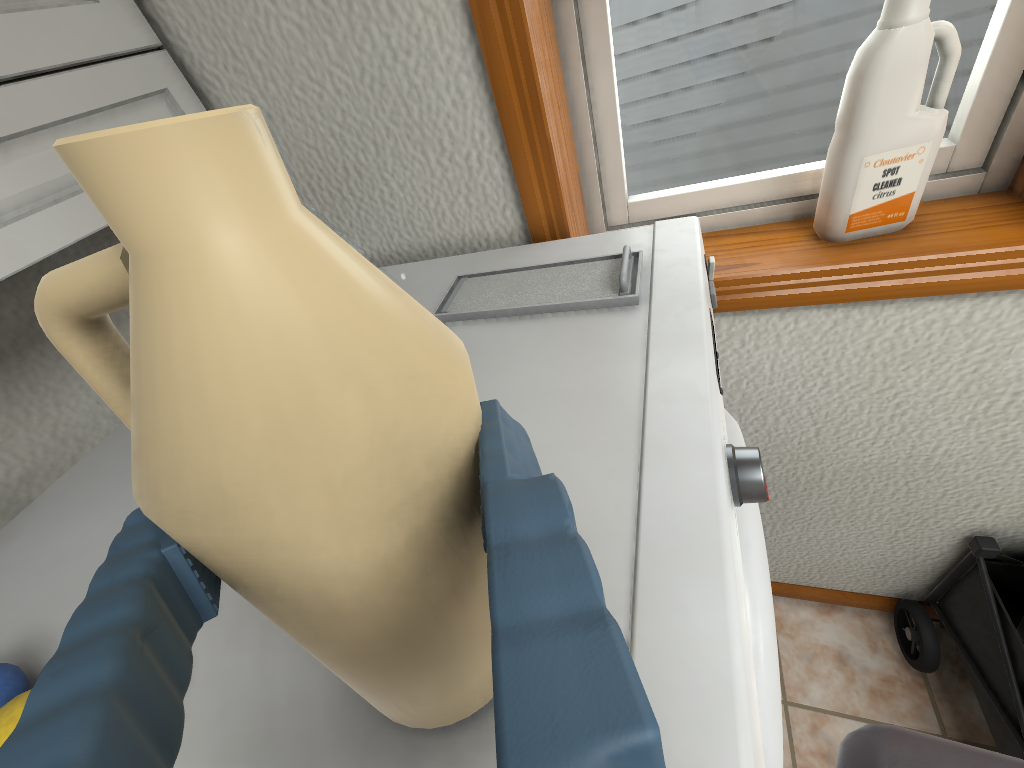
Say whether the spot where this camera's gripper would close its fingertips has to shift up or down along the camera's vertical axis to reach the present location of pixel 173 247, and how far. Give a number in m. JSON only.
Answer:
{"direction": "up", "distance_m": 0.057}

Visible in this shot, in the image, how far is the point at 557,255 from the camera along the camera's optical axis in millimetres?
590

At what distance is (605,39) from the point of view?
0.604m

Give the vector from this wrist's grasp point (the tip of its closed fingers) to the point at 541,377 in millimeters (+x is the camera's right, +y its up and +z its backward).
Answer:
(42, 31, -223)

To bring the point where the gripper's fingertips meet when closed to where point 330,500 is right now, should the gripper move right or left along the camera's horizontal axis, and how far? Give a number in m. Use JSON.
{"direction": "left", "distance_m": 0.034}

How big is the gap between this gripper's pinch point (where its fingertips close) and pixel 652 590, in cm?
14.7

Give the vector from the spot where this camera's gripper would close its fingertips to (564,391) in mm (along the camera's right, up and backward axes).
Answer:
(62, 18, -200)

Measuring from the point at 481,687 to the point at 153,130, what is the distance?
0.249 m

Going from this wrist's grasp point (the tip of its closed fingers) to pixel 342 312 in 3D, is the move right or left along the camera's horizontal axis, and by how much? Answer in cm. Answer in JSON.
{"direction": "left", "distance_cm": 3.3}

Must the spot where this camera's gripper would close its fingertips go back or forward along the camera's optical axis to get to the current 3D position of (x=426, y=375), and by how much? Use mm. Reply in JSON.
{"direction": "back", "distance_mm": 63}

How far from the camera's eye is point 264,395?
10.4 centimetres

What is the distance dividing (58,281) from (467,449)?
0.138 meters

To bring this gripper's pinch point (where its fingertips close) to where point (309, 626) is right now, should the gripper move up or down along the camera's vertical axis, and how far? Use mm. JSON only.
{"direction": "down", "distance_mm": 58}

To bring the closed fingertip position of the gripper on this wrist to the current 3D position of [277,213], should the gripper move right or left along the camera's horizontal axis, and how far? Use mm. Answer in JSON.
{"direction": "left", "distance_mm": 48}

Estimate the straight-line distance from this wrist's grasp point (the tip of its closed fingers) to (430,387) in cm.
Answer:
6.9

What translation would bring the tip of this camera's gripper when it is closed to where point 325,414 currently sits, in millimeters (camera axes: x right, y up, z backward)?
(-36, 17, 83)

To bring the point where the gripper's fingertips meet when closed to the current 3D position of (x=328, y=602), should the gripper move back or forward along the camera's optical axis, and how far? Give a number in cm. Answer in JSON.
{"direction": "back", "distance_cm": 6.0}

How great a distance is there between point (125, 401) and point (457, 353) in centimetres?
13.4

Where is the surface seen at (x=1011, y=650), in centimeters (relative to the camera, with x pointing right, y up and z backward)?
(100.4, -53.6, -84.2)

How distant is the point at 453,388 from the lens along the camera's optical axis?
0.136 metres
